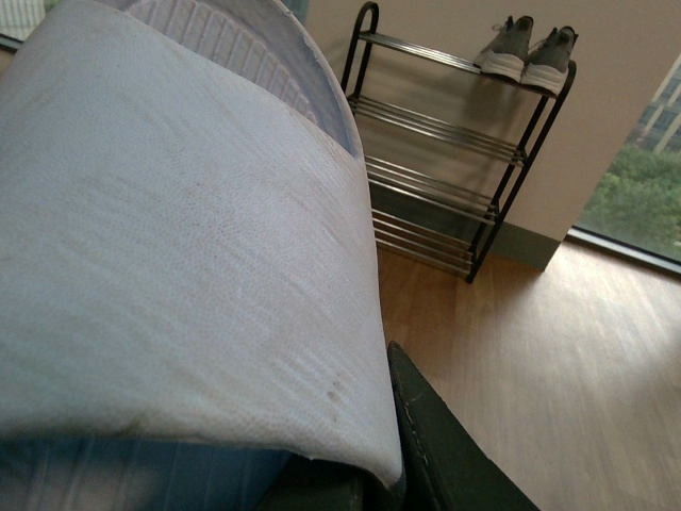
Tell me how far into the scene the pale slide sandal seen at [182, 245] sits, measured from the camera. I need it in inches.
=> ~2.3 inches
From this vantage point, how far off is the surface at [206, 75], in inches?
=> ~2.9 inches
What is the depth separation between the surface at [226, 165] and the surface at [505, 349], the farther of the two, in inches?
=> ~36.7 inches
Could you estimate how far the surface at [510, 413] is from the camera, in inches?
=> ~33.0 inches
Looking at this photo, what's the depth of the surface at [155, 202], in inches?
=> ~2.4 inches
I'd like the distance from the camera to the surface at [387, 450]. I need it in inches.
=> ~2.6 inches
